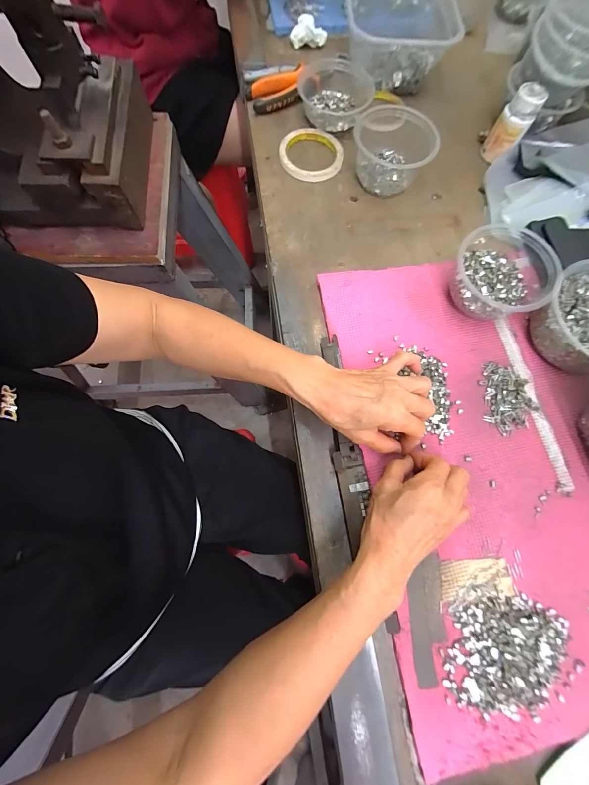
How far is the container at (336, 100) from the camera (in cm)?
46.6
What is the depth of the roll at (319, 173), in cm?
46.1
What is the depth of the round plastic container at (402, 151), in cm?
43.9
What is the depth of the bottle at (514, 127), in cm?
44.3
